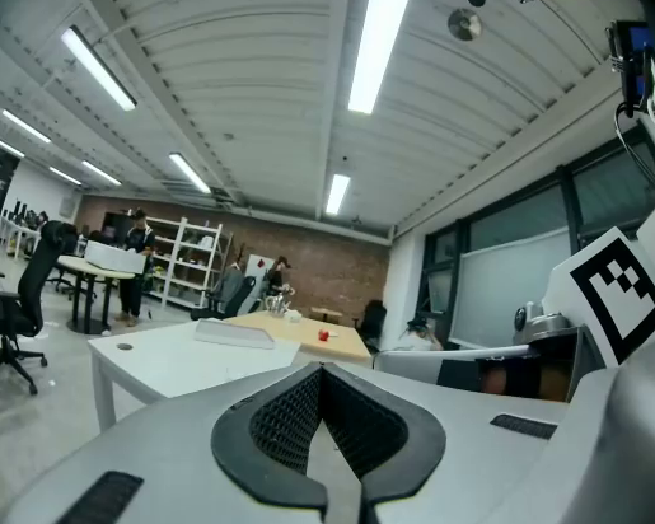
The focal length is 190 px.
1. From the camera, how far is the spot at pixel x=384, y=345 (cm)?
370.7 cm.
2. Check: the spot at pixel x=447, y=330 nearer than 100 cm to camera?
No.
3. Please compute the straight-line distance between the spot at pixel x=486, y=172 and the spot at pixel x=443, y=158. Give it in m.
0.524 m.
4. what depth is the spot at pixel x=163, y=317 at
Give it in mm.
2638 mm.
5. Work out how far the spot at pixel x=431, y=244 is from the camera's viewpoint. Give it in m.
3.496 m.
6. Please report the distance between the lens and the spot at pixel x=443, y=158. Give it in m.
1.957 m.
